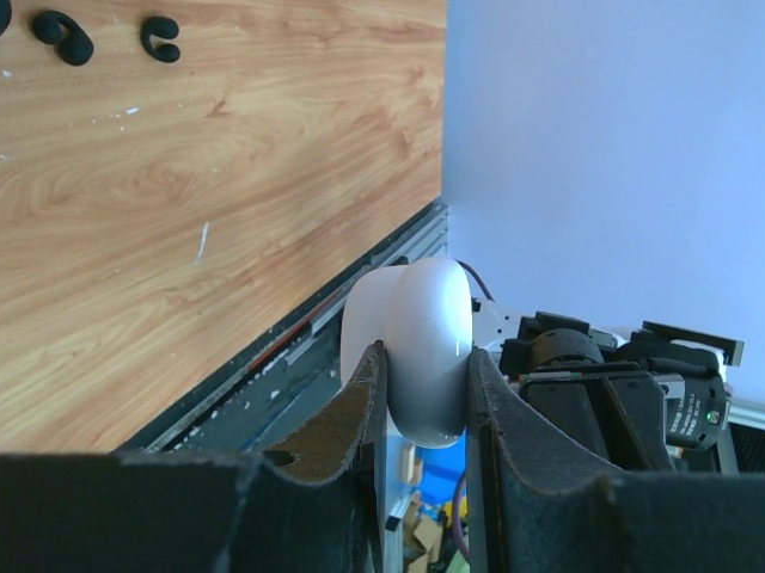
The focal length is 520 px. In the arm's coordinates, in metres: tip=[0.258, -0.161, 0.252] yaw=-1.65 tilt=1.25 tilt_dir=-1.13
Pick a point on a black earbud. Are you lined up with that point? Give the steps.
Black earbud: pixel (160, 26)
Where the gripper would land if lowered vertically: (365, 338)
Offset right in the picture ≈ 0.146 m (measured parallel to the ground, though from here the point appears left of the landing spot)
Offset up in the picture ≈ 0.099 m
Picture right, in the arm's axes = (cos(yaw), sin(yaw)) = (cos(-1.65), sin(-1.65)) = (-0.079, -0.997)
Picture up, in the arm's axes = (-sin(yaw), cos(yaw)) = (0.997, -0.079)
Move = offset right · picture right + offset up · picture up = 0.146 · (-0.079, -0.997) + 0.099 · (0.997, -0.079) = (0.087, -0.153) m
Target = tip + move = (0.258, -0.161) + (0.087, -0.153) = (0.345, -0.314) m
Length of the move = √(0.087² + (-0.153)²) = 0.176 m
Lined up (within 0.02 m)? 0.176 ≥ 0.02, so no
